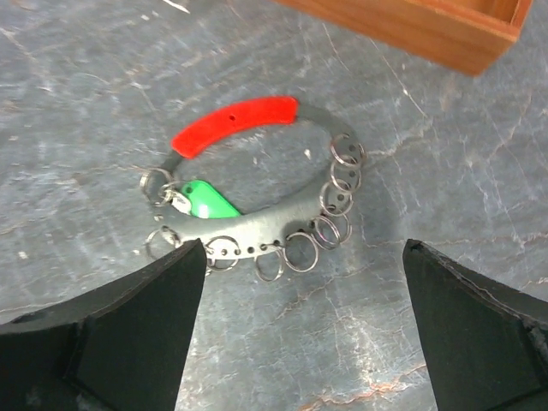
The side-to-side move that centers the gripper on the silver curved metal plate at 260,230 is 3 centimeters to the left.
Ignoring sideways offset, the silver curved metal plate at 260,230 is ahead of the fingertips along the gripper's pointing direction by 5 centimeters.
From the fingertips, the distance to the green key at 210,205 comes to 10 centimeters.
